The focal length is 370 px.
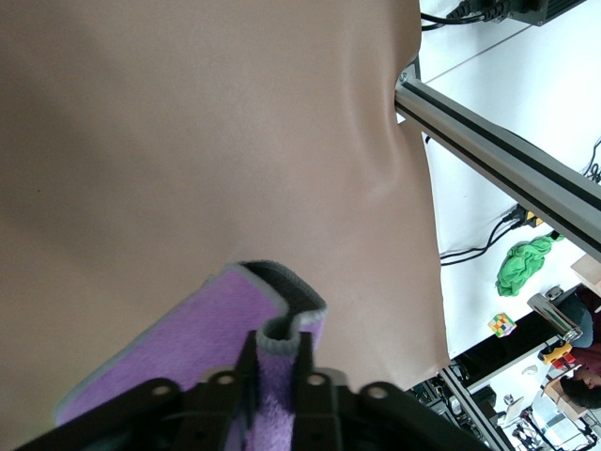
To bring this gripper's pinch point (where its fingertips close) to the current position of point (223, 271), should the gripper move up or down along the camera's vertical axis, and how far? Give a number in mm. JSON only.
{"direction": "up", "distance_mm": 41}

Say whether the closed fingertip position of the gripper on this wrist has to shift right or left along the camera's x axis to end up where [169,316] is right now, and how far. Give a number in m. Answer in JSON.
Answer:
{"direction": "left", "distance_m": 0.057}

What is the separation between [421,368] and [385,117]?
102.5 cm

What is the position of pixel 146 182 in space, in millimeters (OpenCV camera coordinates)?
(-201, -60, 464)

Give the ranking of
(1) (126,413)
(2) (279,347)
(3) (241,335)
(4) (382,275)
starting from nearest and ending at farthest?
(1) (126,413), (2) (279,347), (3) (241,335), (4) (382,275)

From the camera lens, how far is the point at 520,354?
5.796ft

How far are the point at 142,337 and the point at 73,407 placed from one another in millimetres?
39

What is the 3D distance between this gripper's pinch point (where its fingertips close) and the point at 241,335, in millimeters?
23

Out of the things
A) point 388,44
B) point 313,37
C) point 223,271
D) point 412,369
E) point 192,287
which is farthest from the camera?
point 412,369

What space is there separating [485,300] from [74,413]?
1.191 meters

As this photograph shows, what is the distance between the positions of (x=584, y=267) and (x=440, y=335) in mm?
587

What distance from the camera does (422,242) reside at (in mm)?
786

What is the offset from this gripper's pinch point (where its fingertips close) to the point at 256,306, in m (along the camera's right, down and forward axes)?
(-0.011, -0.026, 0.005)

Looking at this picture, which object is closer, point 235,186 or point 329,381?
point 329,381

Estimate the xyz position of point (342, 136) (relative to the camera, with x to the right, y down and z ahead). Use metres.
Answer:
(0.057, -0.137, 0.536)

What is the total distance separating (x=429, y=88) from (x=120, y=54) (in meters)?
0.374

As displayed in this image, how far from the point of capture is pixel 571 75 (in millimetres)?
653

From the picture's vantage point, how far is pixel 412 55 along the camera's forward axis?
49.1 centimetres

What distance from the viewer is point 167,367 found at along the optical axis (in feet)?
0.541

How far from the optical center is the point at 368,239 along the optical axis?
2.316 ft

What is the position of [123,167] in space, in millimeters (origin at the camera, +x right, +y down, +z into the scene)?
(-219, -75, 441)

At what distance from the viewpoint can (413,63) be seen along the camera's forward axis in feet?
1.667

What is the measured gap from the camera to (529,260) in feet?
3.402

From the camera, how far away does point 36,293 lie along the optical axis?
500 millimetres

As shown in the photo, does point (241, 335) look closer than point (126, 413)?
No

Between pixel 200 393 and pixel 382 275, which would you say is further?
pixel 382 275

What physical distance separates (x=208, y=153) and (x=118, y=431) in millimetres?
414
